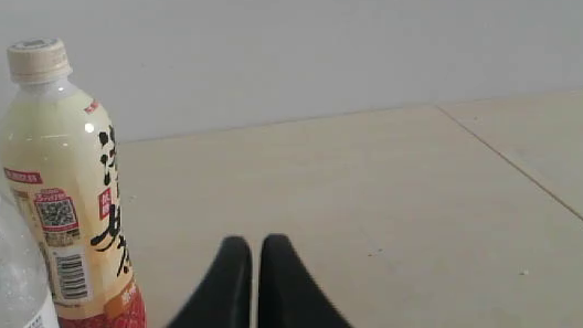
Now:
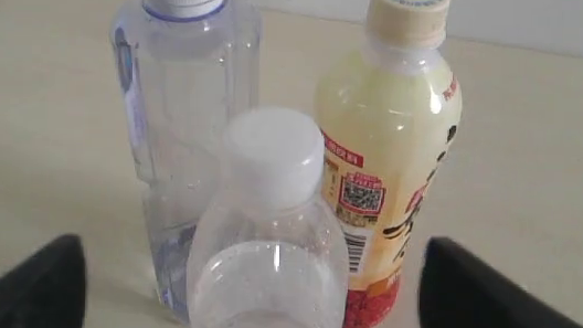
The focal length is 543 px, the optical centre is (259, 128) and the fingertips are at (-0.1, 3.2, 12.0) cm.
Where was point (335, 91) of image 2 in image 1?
[5, 135]
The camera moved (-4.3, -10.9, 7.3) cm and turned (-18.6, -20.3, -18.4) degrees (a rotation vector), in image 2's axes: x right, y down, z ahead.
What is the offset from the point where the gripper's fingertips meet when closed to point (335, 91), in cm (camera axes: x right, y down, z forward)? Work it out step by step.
In image 1: (5, 135)
Lens distortion: small
Without the rotation = (5, 135) rotated by (18.6, 20.3, 18.4) degrees = (241, -88)
Disparity in y = -88 - 91 = -179 px
Pixels from centre = -88 - 128 = -216 px
Depth = (focal length × move down - pixels from centre × move ahead) / disparity = (543 × (-10.9) - (-216) × 7.3) / (-179) = (-5918.7 - (-1576.8)) / (-179) = -4341.9 / (-179) = 24.3 cm
Right of the camera = (x - centre x) × depth / focal length = (335 - 259) × 24.3 / 543 = 3.4 cm
Down from the camera = (y - centre y) × depth / focal length = (91 - 128) × 24.3 / 543 = -1.7 cm
Offset = (right, down, depth) - fingertips = (3.4, -1.7, 24.3) - (-0.1, 3.2, 12.0) = (3.5, -4.9, 12.3) cm
Between the fingers? no
